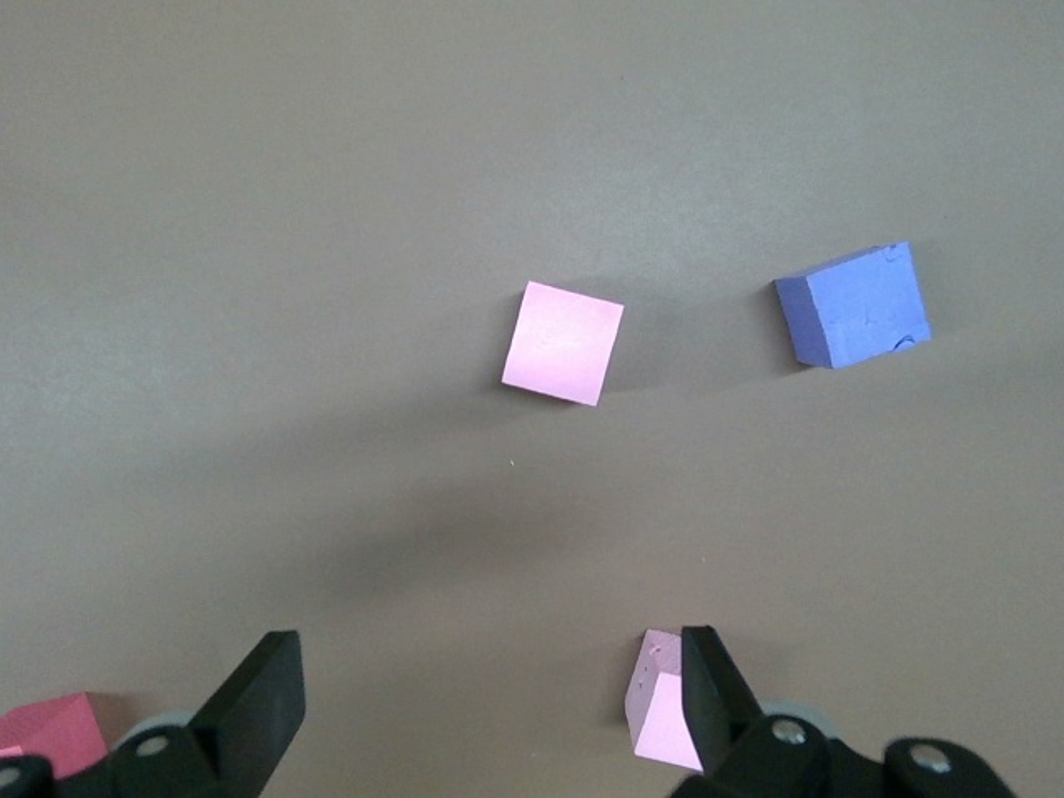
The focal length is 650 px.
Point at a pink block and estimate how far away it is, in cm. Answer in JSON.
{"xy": [567, 331], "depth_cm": 38.1}
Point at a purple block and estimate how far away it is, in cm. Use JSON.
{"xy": [852, 308], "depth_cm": 37.4}
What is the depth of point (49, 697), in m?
0.487
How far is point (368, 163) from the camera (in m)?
0.428
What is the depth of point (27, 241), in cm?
44.1
